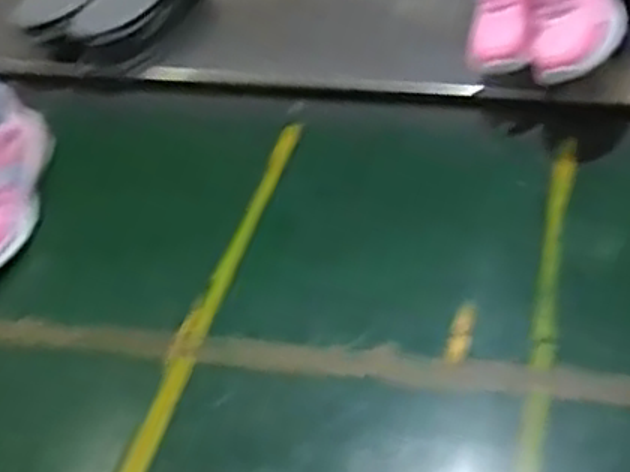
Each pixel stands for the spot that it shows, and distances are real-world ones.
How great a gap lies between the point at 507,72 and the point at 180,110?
0.431 metres

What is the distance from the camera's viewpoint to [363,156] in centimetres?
107.1

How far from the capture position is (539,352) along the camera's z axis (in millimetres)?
851

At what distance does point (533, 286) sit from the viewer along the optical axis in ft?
2.998

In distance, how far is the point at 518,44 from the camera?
100.7cm

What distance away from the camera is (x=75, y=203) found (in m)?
1.188

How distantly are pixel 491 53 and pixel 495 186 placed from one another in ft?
0.513

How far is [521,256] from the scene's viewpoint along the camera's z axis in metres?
0.942

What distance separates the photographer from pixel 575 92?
1063 millimetres

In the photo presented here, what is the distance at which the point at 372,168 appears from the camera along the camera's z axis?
1.061 m

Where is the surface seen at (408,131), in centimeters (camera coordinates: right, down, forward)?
(11.4, -12.6, 109.0)

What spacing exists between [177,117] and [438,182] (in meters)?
0.366

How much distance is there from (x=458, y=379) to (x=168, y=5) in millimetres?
669

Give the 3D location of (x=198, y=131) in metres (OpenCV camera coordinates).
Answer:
(-0.140, -0.135, 1.187)

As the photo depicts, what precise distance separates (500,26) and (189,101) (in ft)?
1.360

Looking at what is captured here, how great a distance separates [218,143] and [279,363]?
0.370 meters

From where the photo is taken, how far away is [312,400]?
0.868m

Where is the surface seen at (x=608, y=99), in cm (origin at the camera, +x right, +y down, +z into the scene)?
(34.9, -16.1, 104.1)
